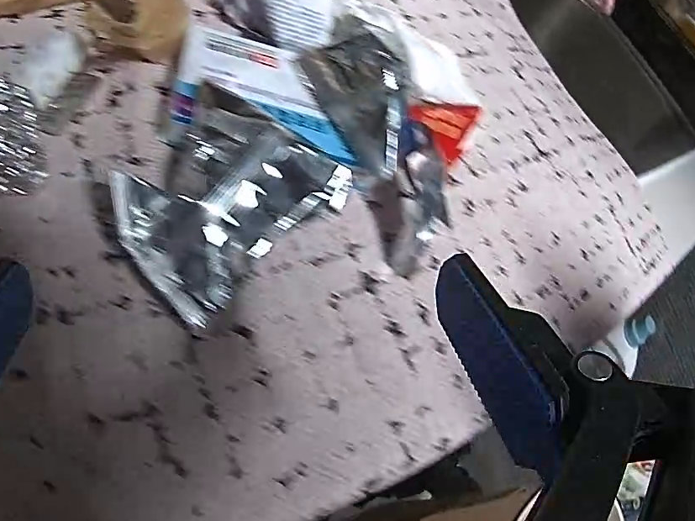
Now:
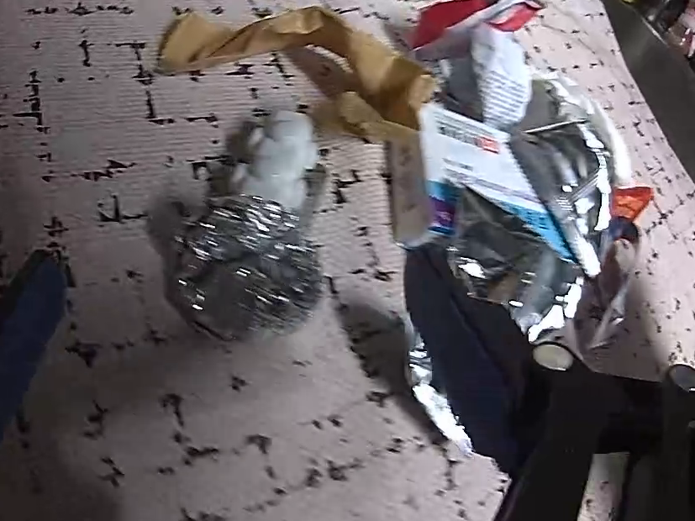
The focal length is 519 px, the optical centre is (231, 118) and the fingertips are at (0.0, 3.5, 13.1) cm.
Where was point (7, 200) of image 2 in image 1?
out of view
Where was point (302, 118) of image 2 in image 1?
[75, 37]
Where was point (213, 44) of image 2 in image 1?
out of view
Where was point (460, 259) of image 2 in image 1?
[198, 144]
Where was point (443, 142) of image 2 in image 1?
[209, 55]
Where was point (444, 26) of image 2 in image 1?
out of view
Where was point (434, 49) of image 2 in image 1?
out of view
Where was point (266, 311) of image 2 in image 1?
out of view
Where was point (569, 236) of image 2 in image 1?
[352, 141]
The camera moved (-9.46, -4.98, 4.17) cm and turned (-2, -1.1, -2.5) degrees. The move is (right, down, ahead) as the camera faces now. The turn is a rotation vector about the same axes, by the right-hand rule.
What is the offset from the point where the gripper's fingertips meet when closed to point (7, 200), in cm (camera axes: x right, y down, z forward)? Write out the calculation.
In image 1: out of view, so can't triangulate
Estimated depth: about 15.9 cm
Right of the camera: about -7.4 cm
Down from the camera: about 2.7 cm
From the fingertips = (right, down, depth) - fingertips = (-7.4, 2.7, 15.9) - (0.0, 3.5, 13.1) = (-7.4, -0.8, 2.8) cm
Between the fingers? no
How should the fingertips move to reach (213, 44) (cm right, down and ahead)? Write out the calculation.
In image 1: out of view, so can't triangulate
Estimated depth: about 21.6 cm
Right of the camera = (x - centre x) * depth / focal length = (213 - 231) * 21.6 / 519 = -0.7 cm
Down from the camera = (y - centre y) * depth / focal length = (44 - 118) * 21.6 / 519 = -3.1 cm
From the fingertips = (right, down, depth) - fingertips = (-0.7, -3.1, 21.6) - (0.0, 3.5, 13.1) = (-0.7, -6.6, 8.5) cm
Between the fingers? no
